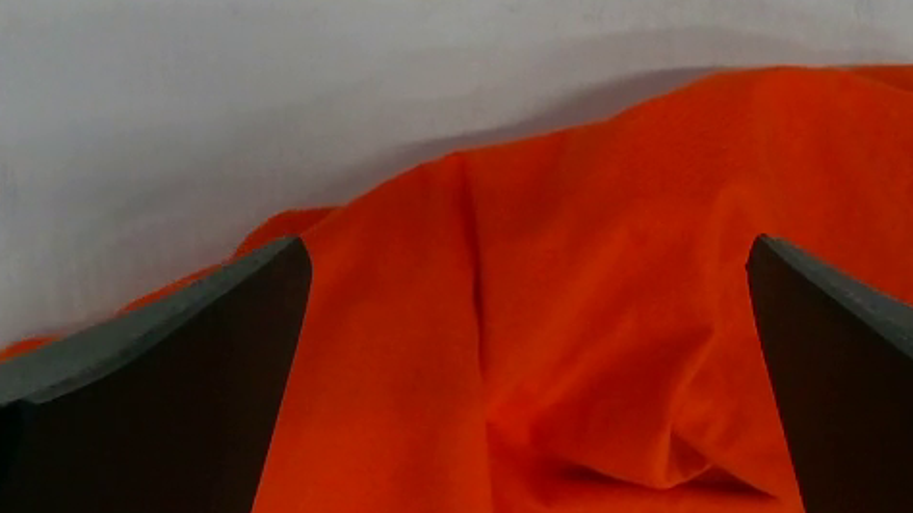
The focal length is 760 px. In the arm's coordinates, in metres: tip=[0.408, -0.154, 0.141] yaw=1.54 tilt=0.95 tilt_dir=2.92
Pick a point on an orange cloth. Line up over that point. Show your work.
Orange cloth: pixel (526, 425)
Going straight down, the gripper lands at: (458, 236)
Offset right in the picture ≈ 0.028 m
Offset up in the picture ≈ -0.068 m
Picture right, in the arm's axes = (cos(yaw), sin(yaw)) = (cos(1.54), sin(1.54)) = (0.031, 1.000)
Picture up, in the arm's axes = (-sin(yaw), cos(yaw)) = (-1.000, 0.031)
Move = offset right × picture right + offset up × picture up = 0.028 × (0.031, 1.000) + (-0.068) × (-1.000, 0.031) = (0.069, 0.026) m
Goal = tip + move = (0.408, -0.154) + (0.069, 0.026) = (0.477, -0.128) m
Distance to move = √(0.069² + 0.026²) = 0.074 m
Lined up before moving (within 0.02 m)? 0.074 ≥ 0.02, so no
